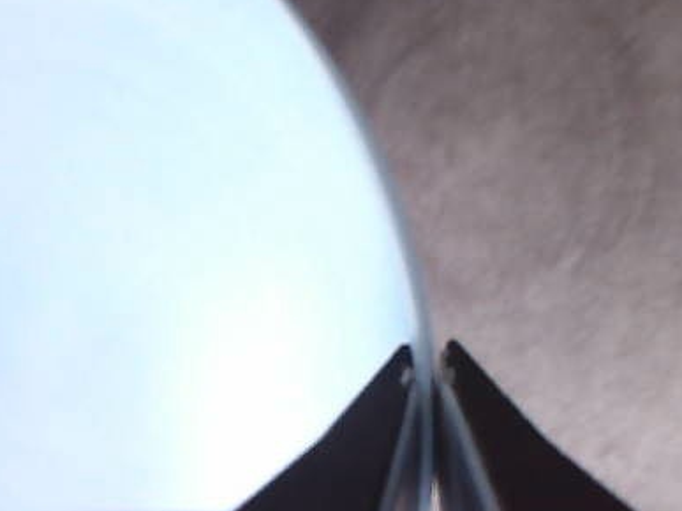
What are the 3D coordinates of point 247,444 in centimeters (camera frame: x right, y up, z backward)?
(-1.7, -3.6, -15.5)

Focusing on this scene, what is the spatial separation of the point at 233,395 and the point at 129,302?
0.029m

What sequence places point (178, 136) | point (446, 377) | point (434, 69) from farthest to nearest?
point (434, 69) → point (178, 136) → point (446, 377)

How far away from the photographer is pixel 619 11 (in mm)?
226

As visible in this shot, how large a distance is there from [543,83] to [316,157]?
124 millimetres

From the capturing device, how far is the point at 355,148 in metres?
0.138

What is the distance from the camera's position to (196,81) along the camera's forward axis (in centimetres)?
15.0

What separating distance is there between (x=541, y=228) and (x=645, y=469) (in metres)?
0.080

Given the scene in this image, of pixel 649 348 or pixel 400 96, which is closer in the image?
pixel 649 348

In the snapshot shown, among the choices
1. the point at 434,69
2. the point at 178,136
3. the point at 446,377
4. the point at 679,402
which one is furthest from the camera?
the point at 434,69

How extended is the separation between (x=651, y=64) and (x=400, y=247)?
0.131 meters

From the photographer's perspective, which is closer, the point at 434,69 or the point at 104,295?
the point at 104,295

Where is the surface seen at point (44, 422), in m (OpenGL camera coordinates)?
(-0.061, -0.035, -0.177)

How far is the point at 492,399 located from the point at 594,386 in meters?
0.147

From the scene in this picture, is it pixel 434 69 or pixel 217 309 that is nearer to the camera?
pixel 217 309

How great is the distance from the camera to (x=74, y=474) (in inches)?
6.88

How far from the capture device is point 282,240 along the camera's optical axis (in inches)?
5.79

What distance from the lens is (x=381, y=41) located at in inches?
10.49

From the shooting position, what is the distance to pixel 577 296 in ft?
0.793

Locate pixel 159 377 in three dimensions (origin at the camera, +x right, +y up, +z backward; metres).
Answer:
(-0.035, -0.024, -0.163)

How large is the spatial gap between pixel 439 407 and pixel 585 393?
149 mm

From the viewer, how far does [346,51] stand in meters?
0.274

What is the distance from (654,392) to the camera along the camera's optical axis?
23.3 cm
